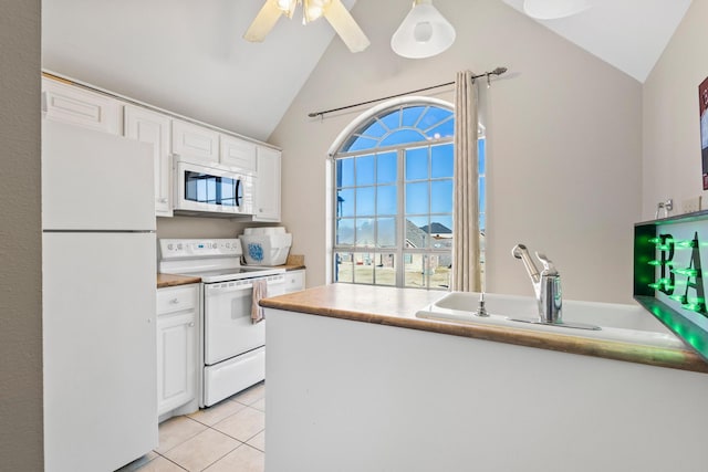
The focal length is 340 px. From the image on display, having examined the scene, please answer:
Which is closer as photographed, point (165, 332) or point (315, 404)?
point (315, 404)

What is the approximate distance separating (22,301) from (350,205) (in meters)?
3.11

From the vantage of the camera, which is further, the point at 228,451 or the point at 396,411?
the point at 228,451

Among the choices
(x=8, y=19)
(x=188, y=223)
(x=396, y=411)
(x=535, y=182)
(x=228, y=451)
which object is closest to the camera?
(x=8, y=19)

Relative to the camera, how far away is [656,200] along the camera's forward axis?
185 cm

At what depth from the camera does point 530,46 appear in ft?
8.11

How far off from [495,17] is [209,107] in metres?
2.52

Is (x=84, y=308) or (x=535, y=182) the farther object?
(x=535, y=182)

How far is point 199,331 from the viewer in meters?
2.35

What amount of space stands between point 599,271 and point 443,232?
1182 mm

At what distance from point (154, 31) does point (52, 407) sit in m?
2.41

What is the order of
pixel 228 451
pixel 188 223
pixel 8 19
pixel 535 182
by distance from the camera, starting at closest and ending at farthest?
pixel 8 19 < pixel 228 451 < pixel 535 182 < pixel 188 223

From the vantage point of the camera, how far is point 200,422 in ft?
7.31

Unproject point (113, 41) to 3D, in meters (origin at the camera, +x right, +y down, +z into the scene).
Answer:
(-1.65, -1.33, 2.30)

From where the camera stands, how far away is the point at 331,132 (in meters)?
3.42

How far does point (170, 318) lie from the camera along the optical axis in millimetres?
2184

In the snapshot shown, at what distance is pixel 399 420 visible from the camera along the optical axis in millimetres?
1156

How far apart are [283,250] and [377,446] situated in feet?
8.22

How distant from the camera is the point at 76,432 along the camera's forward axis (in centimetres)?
157

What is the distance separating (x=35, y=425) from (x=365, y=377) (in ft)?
3.04

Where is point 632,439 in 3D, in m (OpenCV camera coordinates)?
(0.70, 0.51, 0.85)

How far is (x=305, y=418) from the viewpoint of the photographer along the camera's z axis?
1.35 meters

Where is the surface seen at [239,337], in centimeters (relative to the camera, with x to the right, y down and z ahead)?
(-88, 78, 258)
